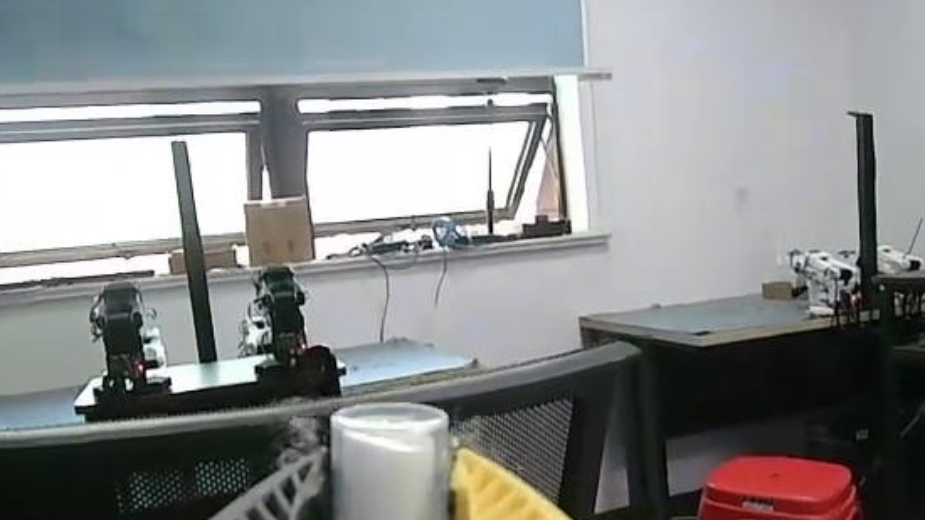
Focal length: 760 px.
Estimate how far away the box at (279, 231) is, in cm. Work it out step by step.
Physical size: about 15.8 cm
Opposite edges: (246, 235), (311, 228)
Size in pixels = sqrt((311 - 246)^2 + (235 - 228)^2) = 65 px
Depth = focal length * physical size / size in pixels = 760 * 15.8 / 65 = 184.7 cm
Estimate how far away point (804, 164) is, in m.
2.337
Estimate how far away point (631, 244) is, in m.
2.164
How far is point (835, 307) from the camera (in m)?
1.868
